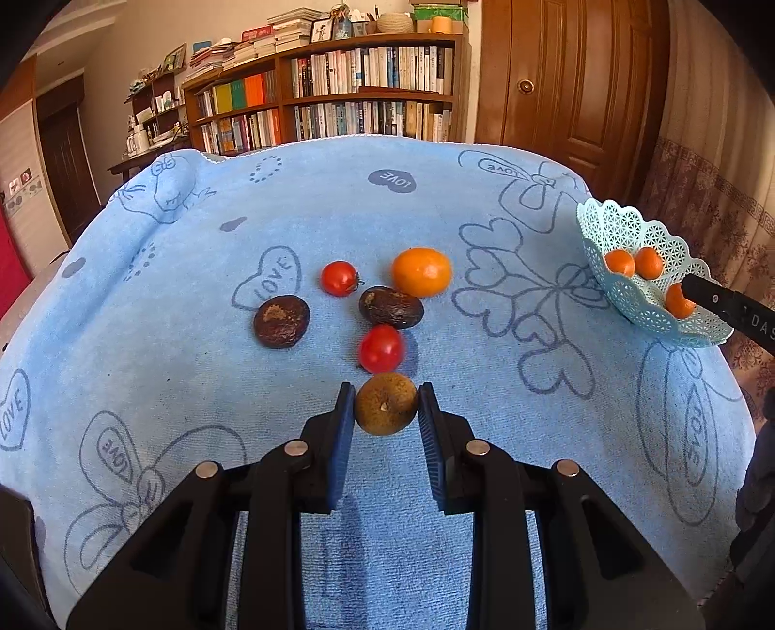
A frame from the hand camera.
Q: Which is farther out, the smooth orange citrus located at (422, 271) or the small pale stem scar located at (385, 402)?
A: That would be the smooth orange citrus.
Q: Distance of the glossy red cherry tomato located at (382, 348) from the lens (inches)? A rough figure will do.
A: 6 in.
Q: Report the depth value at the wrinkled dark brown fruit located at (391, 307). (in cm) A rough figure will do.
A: The camera is 18 cm from the wrinkled dark brown fruit located at (391, 307).
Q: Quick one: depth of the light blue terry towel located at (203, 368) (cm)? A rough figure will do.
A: It's roughly 17 cm from the lens.
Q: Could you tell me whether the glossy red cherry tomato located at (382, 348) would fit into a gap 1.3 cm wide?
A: no
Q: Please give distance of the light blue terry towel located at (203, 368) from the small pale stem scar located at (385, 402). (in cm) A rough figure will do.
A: About 14 cm.
